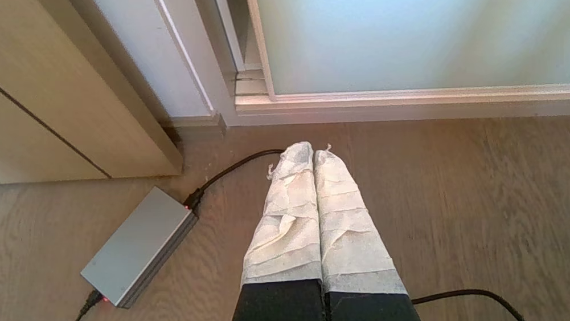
viewer distance to the grey power brick at <140, 247> ... 67 centimetres
camera-to-surface at <98, 83> distance ... 49 centimetres
viewer distance to the surface at <175, 167> ... 74 centimetres
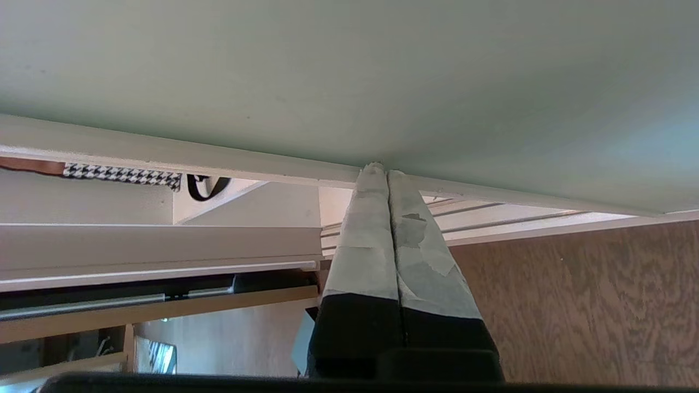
viewer distance to the surface at <16, 226> ... 69 centimetres
camera-to-surface at <211, 334> distance ... 211 centimetres
viewer distance to the surface at <541, 360> ... 71 centimetres
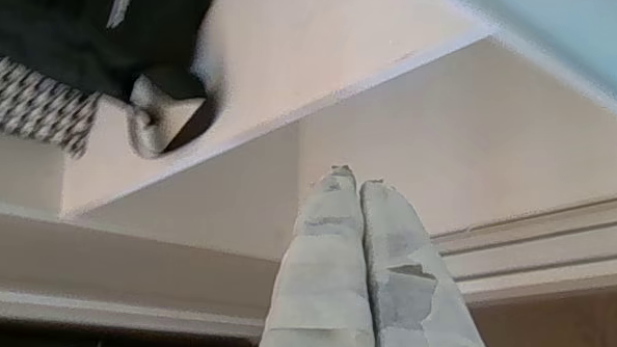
viewer distance to the surface at <162, 229> ... 104 centimetres
camera-to-surface at <527, 106> distance ... 95 centimetres
viewer distance to the surface at <497, 304> ... 99 centimetres
